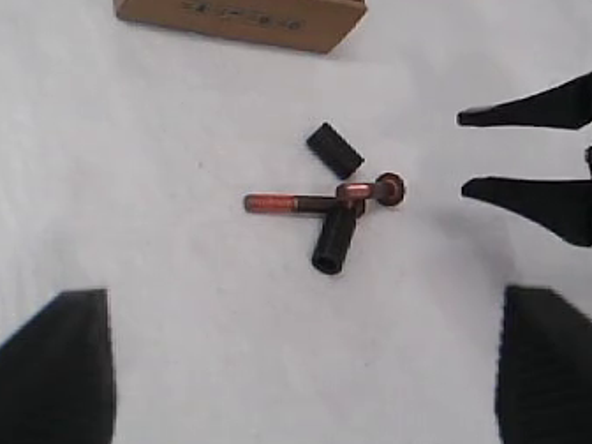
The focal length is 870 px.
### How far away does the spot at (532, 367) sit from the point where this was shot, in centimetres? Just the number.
10.7

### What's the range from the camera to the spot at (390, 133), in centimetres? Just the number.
59.1

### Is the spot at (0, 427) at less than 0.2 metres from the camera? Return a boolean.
true

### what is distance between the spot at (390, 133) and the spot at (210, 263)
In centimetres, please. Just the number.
18.0

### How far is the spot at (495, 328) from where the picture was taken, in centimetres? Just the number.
55.8

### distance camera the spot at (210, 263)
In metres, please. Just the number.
0.475

